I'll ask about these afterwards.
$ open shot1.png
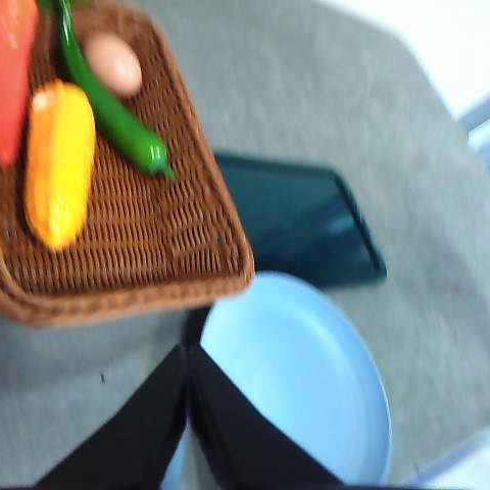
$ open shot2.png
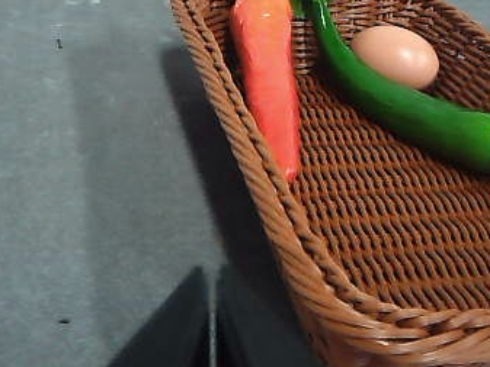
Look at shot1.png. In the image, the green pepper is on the left.
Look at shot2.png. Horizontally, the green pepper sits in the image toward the right.
